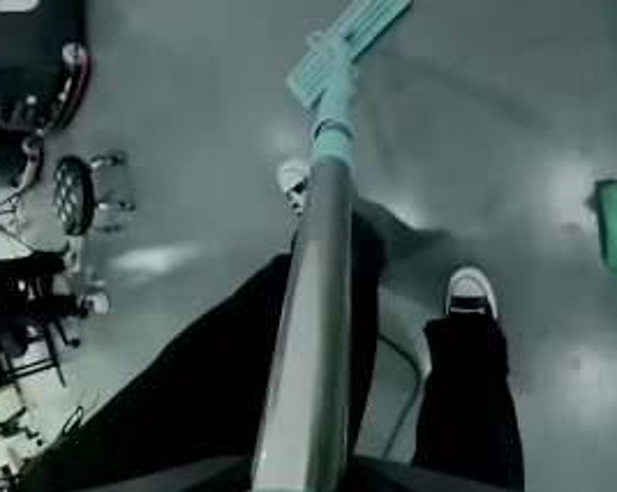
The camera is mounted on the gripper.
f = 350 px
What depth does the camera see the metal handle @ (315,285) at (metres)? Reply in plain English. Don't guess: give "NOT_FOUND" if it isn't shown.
The distance from the camera to the metal handle @ (315,285) is 0.12 m.
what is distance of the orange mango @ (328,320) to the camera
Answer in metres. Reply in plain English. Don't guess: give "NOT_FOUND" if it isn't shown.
NOT_FOUND
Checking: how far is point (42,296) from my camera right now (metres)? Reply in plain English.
In this image, the depth of point (42,296) is roughly 1.60 m.
